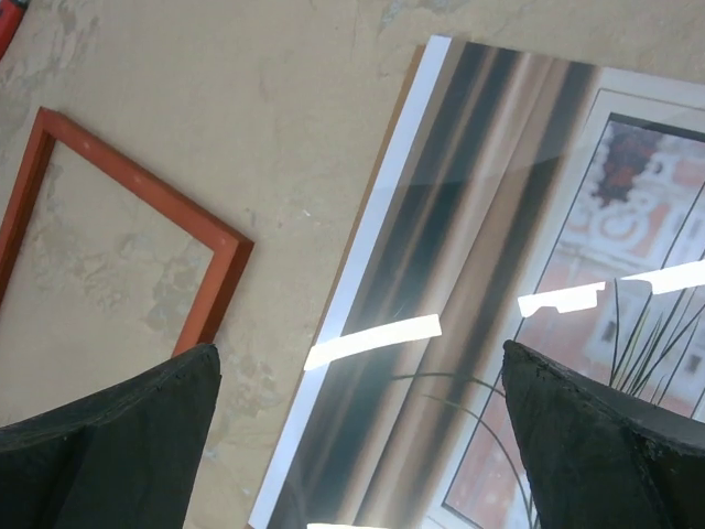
Prompt: How far into the scene is the spot at pixel (93,120), counting from the camera (centimeters)? Roughly is fine.
Response: 52 centimeters

Prompt: Find the depth of the spot at pixel (71,85). [centimeters] Roughly is fine.
Response: 54 centimeters

Prompt: Estimate, in the real 3D scene, the distance from the spot at pixel (426,191) to the spot at pixel (56,341). [centimeters] Roughly is fine.
Response: 45 centimeters

Prompt: Along the viewing direction, how far away is the spot at pixel (56,341) (centimeters)? Roughly is fine.
Response: 53 centimeters

Prompt: How far do you reckon the spot at pixel (93,120) is from the spot at pixel (71,85) (centimeters)? Roughly is fine.
Response: 6 centimeters

Prompt: Range to the spot at pixel (426,191) (centimeters)? Roughly is fine.
Response: 33 centimeters

Prompt: Of the spot at pixel (25,438) and the spot at pixel (281,139), which one is farther from the camera?
Response: The spot at pixel (281,139)

Prompt: Estimate the distance from the camera to the spot at pixel (545,152). [centimeters] Roughly is fine.
Response: 29 centimeters

